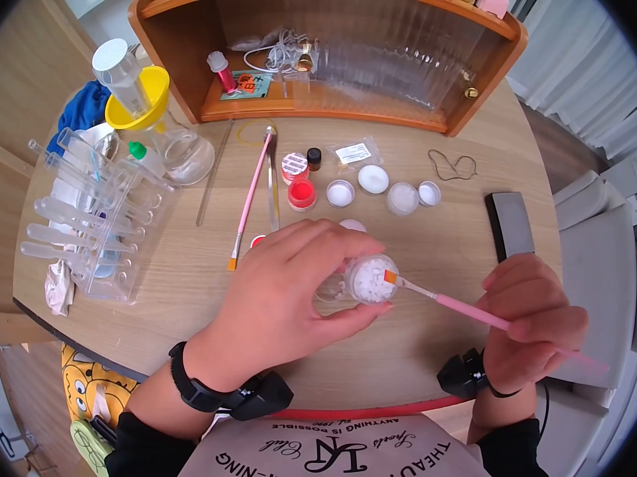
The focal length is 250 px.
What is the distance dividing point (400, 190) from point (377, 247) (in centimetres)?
12.6

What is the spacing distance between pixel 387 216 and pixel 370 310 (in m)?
0.14

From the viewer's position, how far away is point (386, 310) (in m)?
0.15

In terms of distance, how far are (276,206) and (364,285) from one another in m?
0.14

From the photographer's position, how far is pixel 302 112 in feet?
0.90

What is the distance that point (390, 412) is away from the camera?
0.21 meters

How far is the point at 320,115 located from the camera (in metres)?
0.28

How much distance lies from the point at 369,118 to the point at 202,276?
0.896 ft

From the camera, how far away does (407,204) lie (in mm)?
249

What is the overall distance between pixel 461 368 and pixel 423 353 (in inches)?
2.11

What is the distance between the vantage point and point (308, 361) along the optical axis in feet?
0.75

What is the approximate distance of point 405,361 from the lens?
0.749ft

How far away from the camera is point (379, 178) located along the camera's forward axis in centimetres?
26.0

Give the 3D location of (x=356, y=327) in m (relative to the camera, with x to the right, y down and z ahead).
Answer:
(0.024, 0.056, 0.146)

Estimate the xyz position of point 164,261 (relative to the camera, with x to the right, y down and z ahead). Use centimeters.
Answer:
(-17.8, 2.7, 24.2)

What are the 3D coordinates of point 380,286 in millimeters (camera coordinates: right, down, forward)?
(40, 31, 154)

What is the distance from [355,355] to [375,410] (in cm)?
7.6

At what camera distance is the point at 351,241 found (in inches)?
5.45
